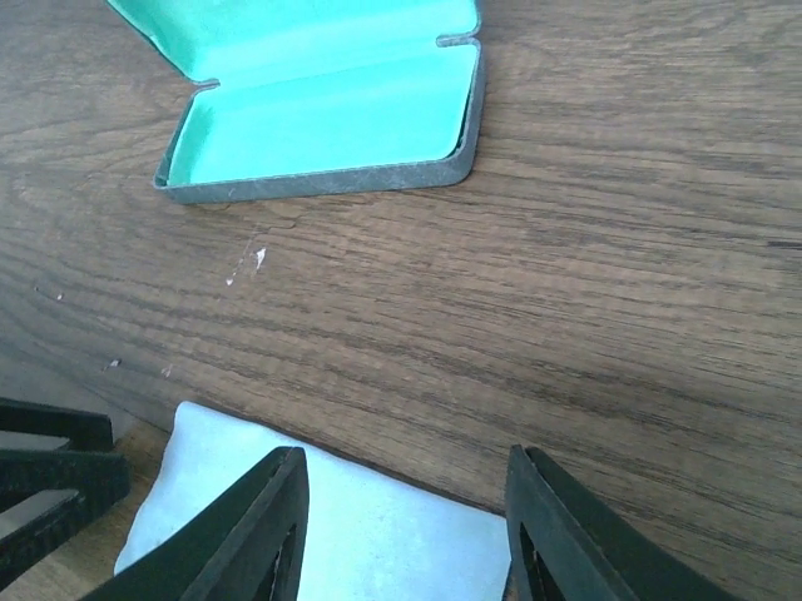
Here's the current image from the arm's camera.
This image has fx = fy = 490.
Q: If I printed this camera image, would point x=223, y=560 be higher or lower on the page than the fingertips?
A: Lower
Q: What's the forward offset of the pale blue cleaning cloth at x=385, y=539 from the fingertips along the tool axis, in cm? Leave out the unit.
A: 3.4
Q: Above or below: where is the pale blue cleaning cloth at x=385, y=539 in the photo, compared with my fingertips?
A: Below
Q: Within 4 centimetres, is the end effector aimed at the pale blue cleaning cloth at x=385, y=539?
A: No
